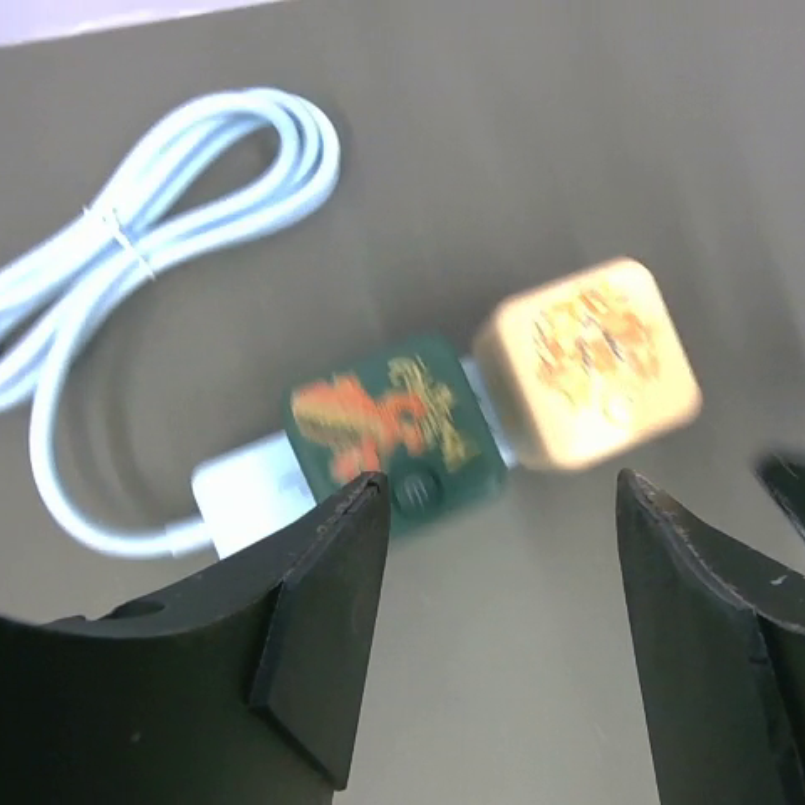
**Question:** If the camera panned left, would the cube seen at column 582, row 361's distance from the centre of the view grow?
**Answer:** yes

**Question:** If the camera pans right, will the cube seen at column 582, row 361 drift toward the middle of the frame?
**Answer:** yes

